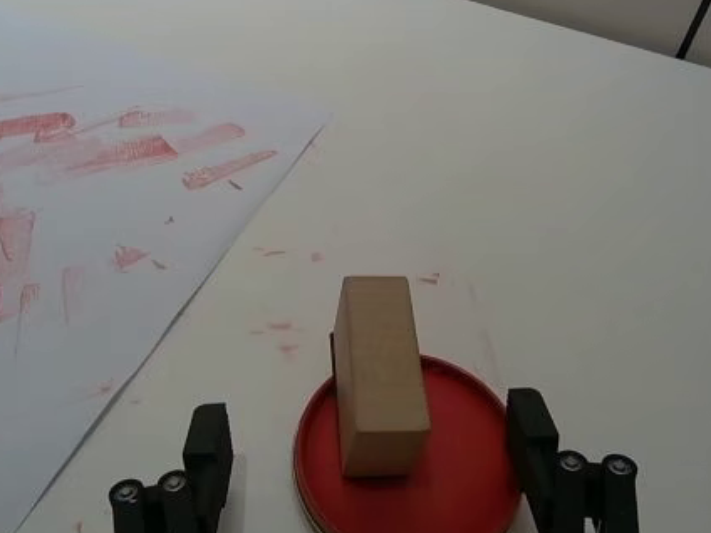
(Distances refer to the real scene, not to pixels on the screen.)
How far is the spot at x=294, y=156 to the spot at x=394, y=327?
0.128 meters
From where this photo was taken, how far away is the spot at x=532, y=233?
0.270 meters
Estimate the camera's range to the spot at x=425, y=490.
0.192 meters
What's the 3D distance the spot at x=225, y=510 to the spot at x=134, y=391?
0.051 meters
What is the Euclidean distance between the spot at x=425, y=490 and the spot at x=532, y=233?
0.121 meters
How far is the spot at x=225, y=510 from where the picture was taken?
0.193 meters
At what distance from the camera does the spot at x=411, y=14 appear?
0.365 meters
